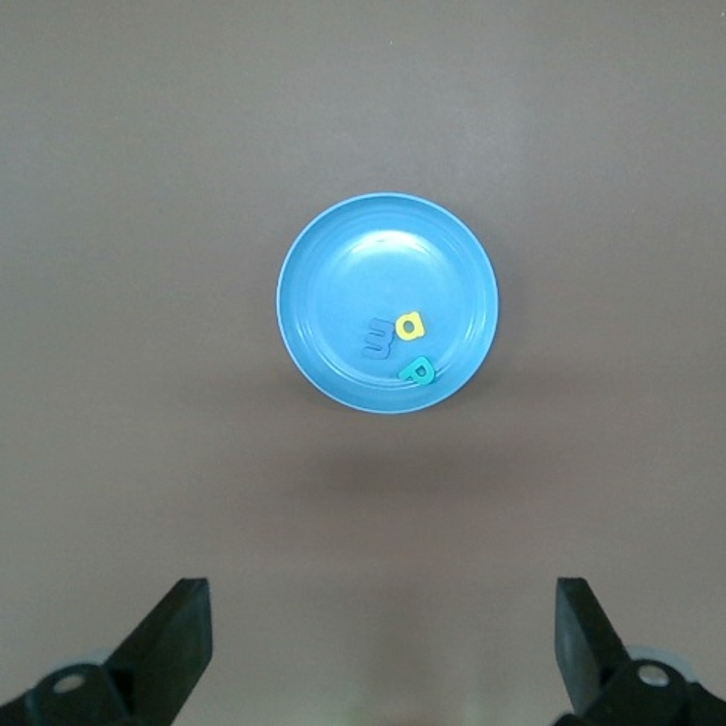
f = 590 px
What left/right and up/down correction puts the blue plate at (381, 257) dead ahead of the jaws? left by 0.027m; up by 0.131m
